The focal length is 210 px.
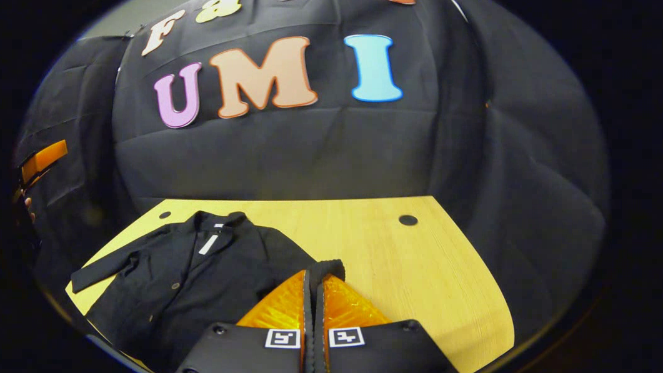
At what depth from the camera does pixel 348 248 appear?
44.3 cm

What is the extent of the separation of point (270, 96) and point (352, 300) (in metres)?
0.72

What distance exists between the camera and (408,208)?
62.1 cm

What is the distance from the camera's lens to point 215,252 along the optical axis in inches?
16.00

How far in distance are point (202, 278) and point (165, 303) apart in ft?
0.37

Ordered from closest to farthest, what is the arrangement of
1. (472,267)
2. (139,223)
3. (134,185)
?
(472,267)
(139,223)
(134,185)

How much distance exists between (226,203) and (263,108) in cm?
42.2

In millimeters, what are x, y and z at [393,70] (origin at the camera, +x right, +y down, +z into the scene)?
(227, -460, 591)

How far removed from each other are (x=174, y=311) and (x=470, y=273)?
59.1 centimetres

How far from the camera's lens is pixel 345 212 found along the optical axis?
61.8cm

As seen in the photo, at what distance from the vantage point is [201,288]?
29.1cm

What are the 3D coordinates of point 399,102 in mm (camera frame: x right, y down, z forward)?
(243, -336, 638)

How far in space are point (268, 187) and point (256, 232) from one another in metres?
0.32

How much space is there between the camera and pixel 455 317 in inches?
8.85

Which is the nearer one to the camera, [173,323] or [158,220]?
[173,323]

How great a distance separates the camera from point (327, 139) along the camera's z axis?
0.69m

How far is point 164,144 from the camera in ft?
2.23

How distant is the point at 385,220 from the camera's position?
0.56 m

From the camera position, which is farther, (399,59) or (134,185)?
(134,185)

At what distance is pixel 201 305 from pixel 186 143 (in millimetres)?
734

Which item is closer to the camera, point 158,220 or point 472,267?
point 472,267

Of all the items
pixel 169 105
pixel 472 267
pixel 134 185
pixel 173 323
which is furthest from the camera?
pixel 134 185

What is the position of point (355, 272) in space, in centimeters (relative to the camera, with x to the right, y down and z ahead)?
(5.1, 18.7, 36.9)
